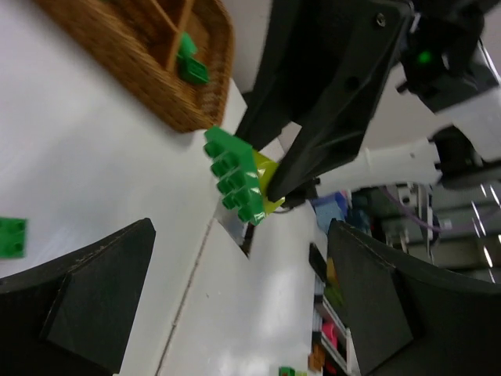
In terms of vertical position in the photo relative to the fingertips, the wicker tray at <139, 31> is further up.
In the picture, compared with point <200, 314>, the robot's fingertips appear higher.
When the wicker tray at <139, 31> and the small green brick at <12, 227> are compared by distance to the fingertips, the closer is the small green brick.
